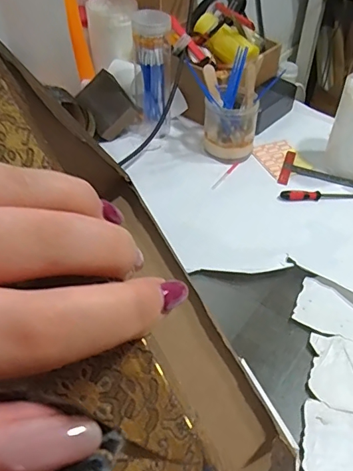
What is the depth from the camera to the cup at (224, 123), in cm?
71.8
